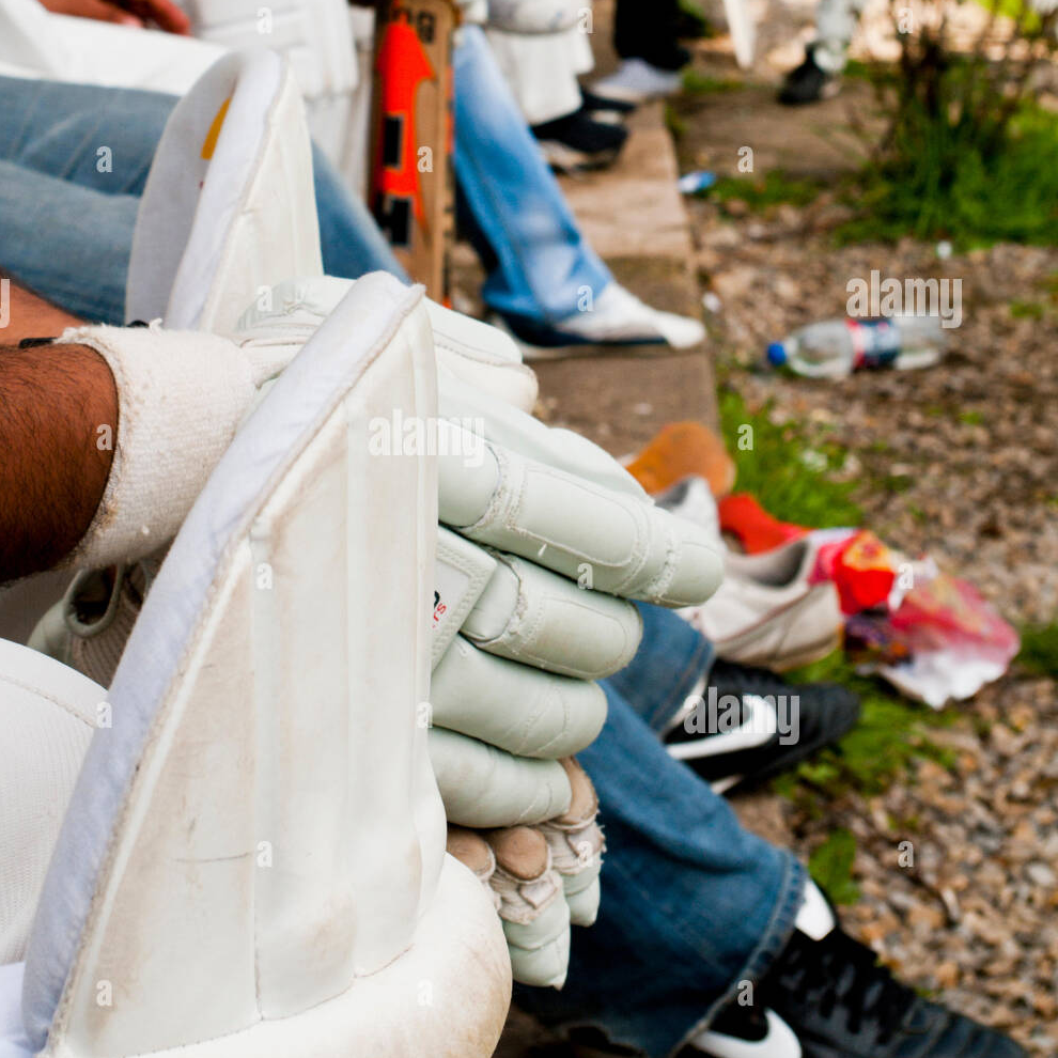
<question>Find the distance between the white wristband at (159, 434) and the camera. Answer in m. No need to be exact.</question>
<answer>Somewhere near 0.91 meters.</answer>
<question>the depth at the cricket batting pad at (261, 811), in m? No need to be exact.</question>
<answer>0.80 meters, roughly.</answer>
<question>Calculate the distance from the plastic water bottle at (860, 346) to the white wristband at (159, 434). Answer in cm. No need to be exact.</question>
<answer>Best guess: 153 centimeters.</answer>
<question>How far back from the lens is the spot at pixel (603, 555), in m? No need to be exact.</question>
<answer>Maybe 0.93 meters.</answer>
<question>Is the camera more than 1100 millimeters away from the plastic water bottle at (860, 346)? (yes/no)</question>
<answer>yes</answer>
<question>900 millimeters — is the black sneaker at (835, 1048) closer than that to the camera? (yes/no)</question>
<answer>no</answer>
